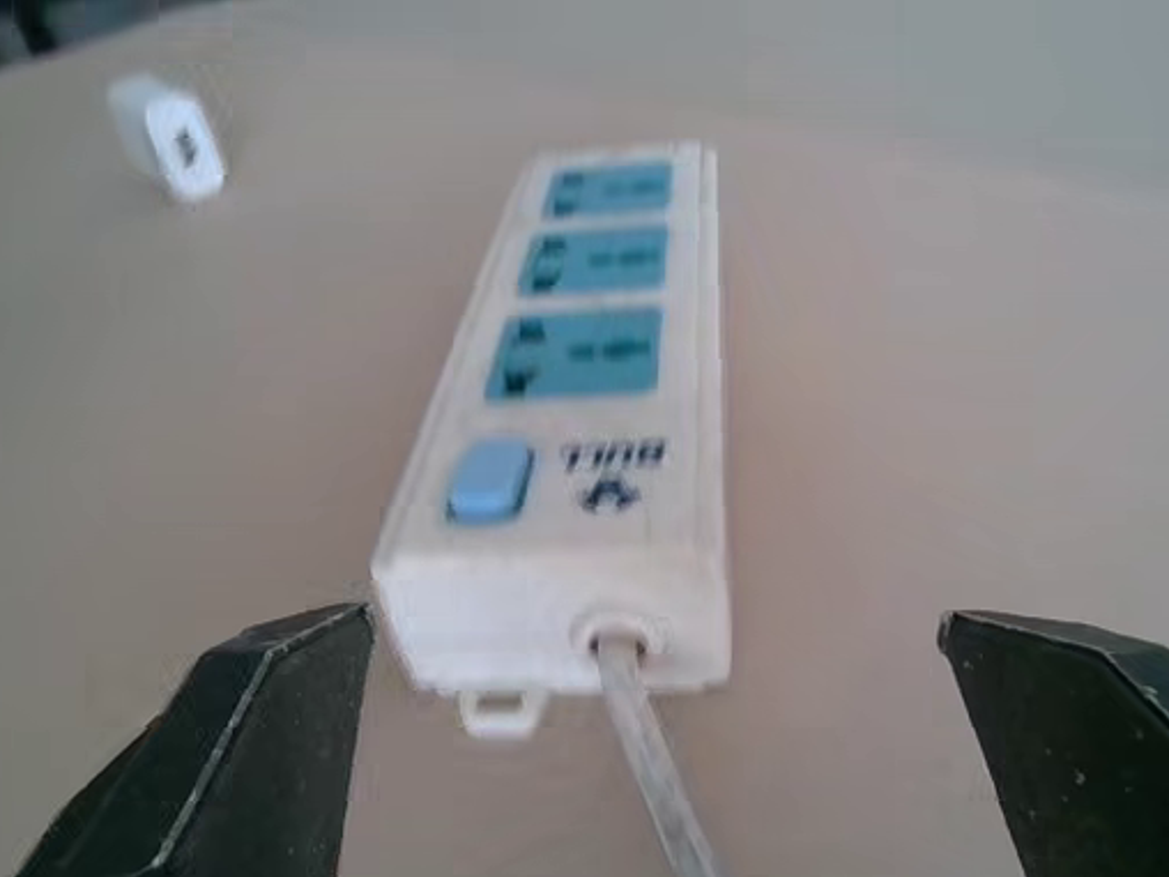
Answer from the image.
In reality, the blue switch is 0.5 inches wide.
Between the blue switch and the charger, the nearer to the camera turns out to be the blue switch.
